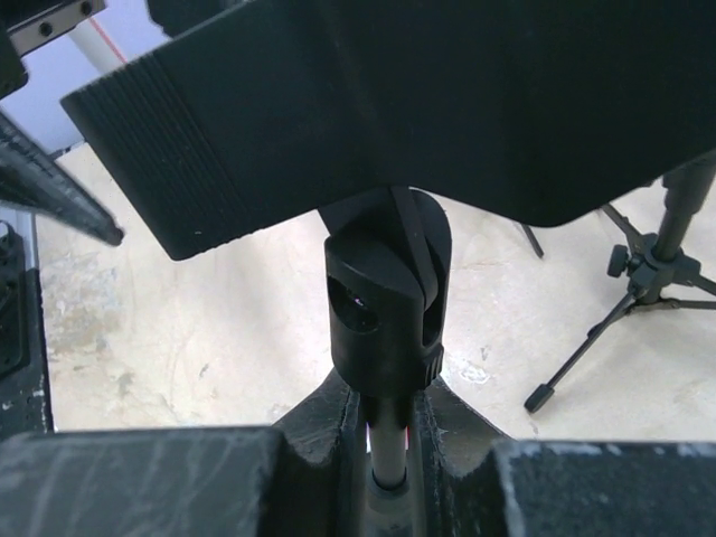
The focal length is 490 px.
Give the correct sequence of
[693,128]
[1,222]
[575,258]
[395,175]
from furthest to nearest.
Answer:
[1,222] → [575,258] → [395,175] → [693,128]

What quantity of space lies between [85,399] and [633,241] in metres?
0.469

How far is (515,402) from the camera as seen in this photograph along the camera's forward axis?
0.332 m

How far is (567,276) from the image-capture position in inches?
14.59

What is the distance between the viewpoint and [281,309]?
0.437m

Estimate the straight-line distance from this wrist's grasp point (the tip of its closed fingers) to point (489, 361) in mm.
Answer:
227

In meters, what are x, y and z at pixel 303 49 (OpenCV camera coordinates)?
(-0.007, -0.028, 0.063)

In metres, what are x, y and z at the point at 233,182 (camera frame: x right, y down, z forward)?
(-0.018, -0.013, 0.074)

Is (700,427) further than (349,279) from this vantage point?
Yes

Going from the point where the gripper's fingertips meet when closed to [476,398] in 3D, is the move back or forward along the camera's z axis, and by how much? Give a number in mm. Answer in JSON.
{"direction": "forward", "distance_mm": 194}

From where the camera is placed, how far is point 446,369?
35.8 cm

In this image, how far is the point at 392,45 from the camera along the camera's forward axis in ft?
0.189

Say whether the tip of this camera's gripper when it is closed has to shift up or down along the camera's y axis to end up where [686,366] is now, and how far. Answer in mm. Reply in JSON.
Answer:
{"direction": "down", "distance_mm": 38}

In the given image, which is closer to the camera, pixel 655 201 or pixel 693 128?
pixel 693 128

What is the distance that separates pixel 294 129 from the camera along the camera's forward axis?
6.8 cm

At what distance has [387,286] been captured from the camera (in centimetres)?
8.1

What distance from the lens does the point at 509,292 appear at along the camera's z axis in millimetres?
379

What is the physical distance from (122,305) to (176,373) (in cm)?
11.3

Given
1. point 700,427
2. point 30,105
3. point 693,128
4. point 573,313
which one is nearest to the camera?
point 693,128

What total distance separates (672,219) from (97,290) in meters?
0.518

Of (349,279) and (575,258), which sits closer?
(349,279)

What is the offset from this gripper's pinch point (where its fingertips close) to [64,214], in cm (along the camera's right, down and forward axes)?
(-10.5, -4.6, 1.7)

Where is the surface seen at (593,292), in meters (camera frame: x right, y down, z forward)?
(0.180, 0.018, 0.357)

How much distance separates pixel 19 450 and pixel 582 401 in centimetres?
34.1

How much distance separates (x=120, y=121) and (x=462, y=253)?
361 millimetres

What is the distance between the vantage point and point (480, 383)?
0.346 m
